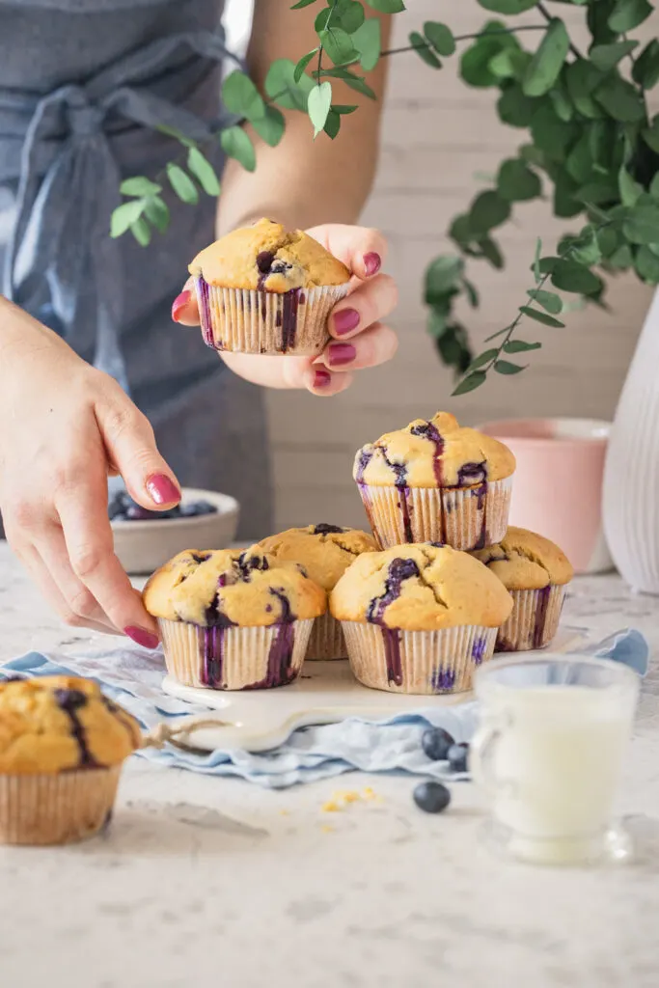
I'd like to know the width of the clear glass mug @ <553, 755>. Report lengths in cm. 7.7
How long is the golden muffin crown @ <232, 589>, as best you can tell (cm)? 7.9
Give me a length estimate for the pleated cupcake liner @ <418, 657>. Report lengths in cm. 6.3
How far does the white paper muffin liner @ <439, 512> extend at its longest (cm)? 6.6
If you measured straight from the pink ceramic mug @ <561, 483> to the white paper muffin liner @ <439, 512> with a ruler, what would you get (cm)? 25.5
